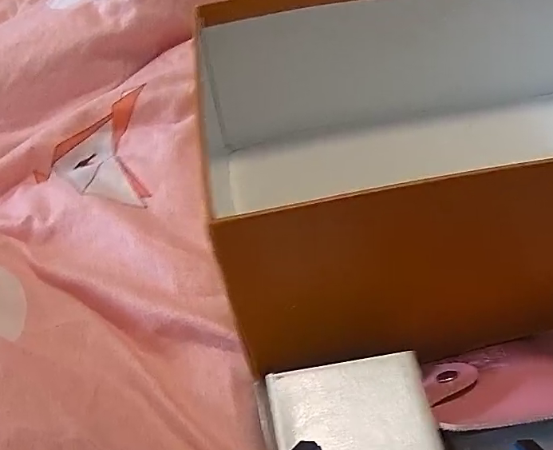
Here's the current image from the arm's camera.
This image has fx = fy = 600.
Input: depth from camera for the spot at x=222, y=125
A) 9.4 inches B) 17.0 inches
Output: B) 17.0 inches
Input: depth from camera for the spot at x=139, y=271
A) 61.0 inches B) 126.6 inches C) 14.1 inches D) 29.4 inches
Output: C) 14.1 inches
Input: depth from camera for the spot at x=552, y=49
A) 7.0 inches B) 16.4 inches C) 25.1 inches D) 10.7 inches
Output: B) 16.4 inches
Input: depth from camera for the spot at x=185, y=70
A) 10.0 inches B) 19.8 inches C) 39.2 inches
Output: B) 19.8 inches
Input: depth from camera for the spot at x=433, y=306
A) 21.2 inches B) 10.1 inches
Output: B) 10.1 inches
